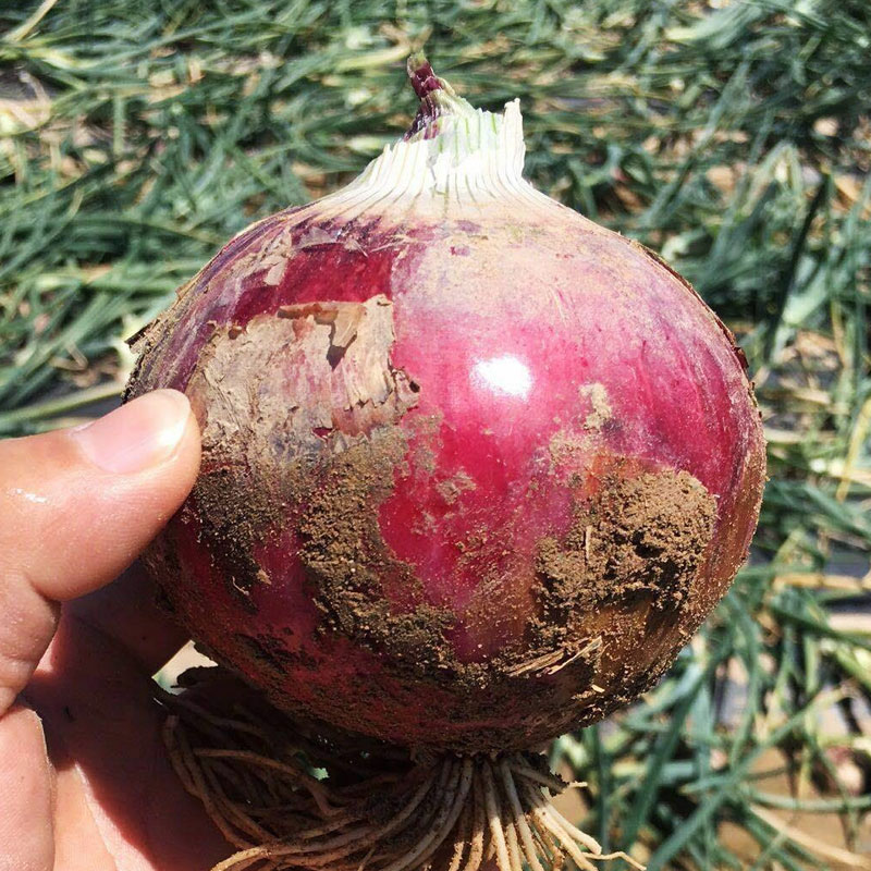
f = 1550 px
[INFO] the onion neck observed depth: 24.0 centimeters.
[INFO] the clump of soil at (625, 550) vs the surface at (316, 748) closest: The clump of soil at (625, 550).
[INFO] camera-to-surface at (235, 457) distance: 22.1 centimeters.
[INFO] Euclidean the clump of soil at (625, 550)–the onion neck at (445, 158): 6.8 centimeters.
